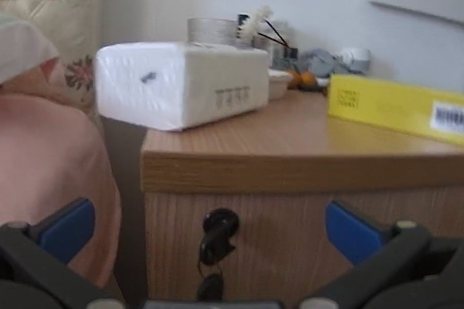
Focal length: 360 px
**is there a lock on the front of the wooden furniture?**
Yes, there's a black lock on its front.

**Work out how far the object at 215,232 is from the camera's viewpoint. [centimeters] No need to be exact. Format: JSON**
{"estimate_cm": 20}

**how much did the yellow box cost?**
Can't tell its price from the photo.

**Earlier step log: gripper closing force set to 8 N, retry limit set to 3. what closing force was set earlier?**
8 N

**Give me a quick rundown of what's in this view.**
A wooden cabinet with a white plastic-wrapped pack, a yellow box and some clutter on top, pink fabric to the left, and blue-tipped gripper fingers in the foreground.

